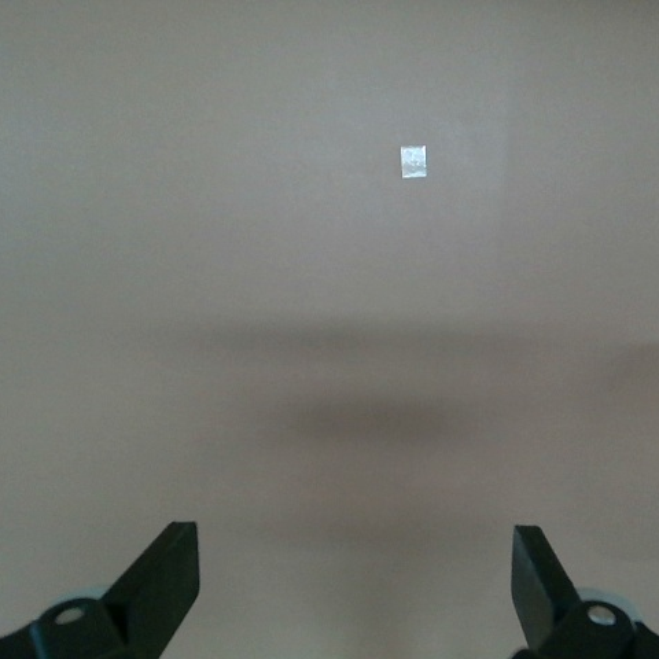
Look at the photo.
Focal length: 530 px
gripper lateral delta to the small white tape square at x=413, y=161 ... 31 millimetres to the right.
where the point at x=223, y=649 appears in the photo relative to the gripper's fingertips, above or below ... Below.
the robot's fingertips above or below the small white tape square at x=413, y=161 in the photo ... Below.
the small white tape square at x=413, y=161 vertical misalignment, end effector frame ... 199 millimetres up.
